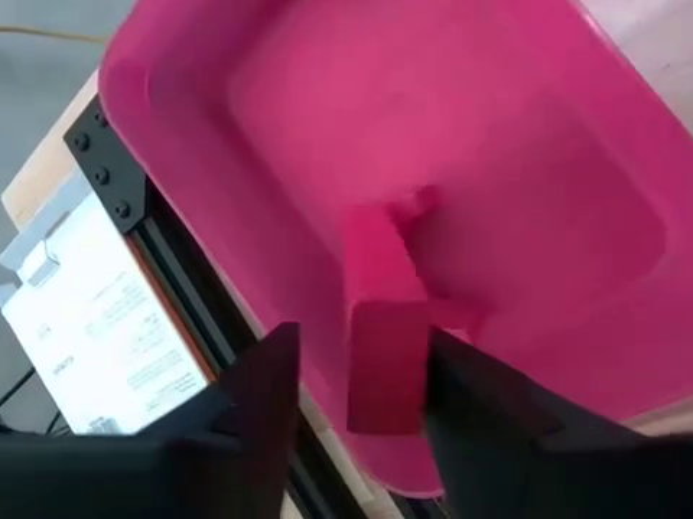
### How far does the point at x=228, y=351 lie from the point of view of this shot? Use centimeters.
22.4 centimeters

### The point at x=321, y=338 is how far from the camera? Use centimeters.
17.6 centimeters

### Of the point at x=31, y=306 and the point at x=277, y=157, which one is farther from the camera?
The point at x=31, y=306

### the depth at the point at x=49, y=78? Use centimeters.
136.3 centimeters

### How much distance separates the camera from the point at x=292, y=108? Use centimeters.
20.2 centimeters

